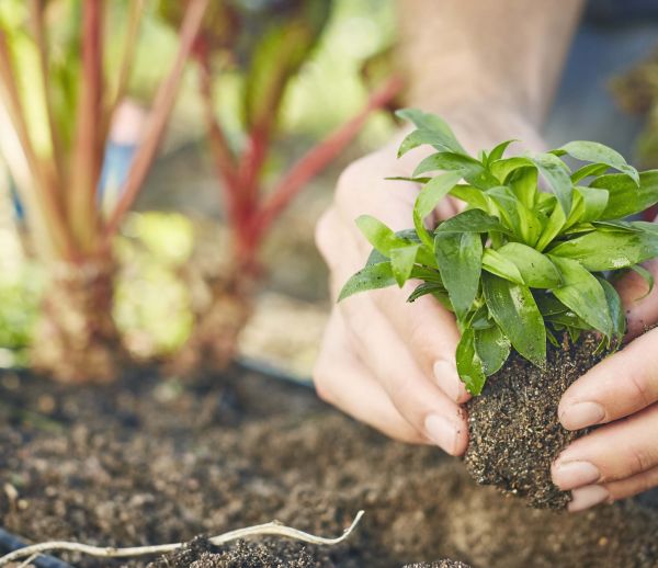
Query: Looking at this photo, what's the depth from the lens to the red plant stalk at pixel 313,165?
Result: 57.1 centimetres
